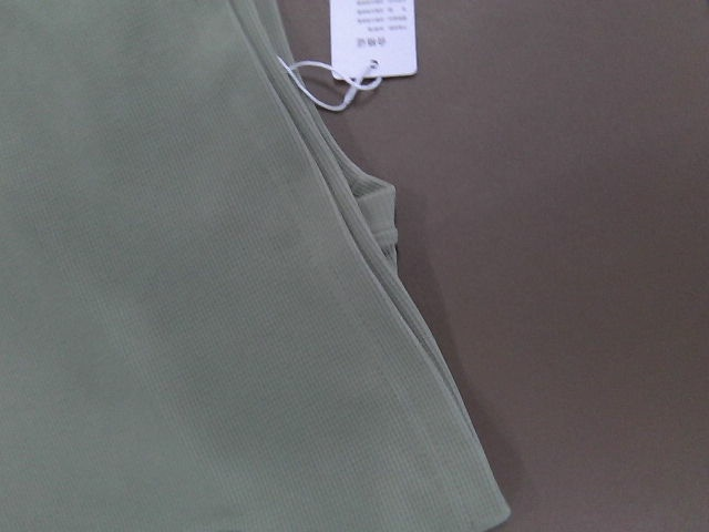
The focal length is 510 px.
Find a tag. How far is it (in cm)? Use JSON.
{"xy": [373, 33], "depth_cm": 24.6}
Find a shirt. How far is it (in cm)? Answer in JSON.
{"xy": [166, 277], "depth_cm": 24.5}
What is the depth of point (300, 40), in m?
0.249
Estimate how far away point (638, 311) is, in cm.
23.0
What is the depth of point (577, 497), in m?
0.227
